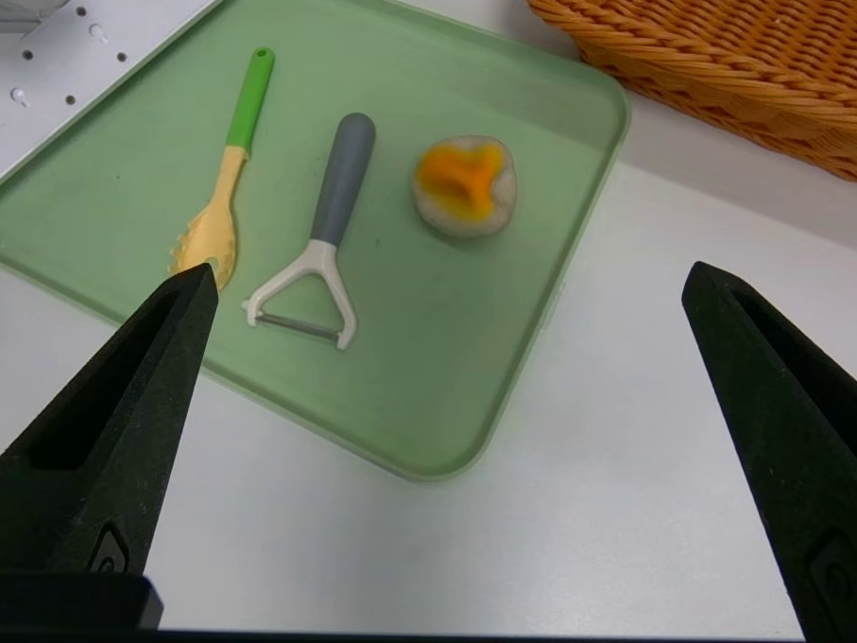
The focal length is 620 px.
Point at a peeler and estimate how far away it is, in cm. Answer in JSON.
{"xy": [354, 133], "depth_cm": 37.1}
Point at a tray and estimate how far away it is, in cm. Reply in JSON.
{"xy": [81, 221], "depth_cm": 40.4}
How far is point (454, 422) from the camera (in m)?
0.341
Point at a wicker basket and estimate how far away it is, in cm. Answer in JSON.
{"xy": [829, 58], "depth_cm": 35.6}
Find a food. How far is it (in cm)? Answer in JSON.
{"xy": [463, 183], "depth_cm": 33.0}
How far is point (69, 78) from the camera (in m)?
0.396
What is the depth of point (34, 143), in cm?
39.4
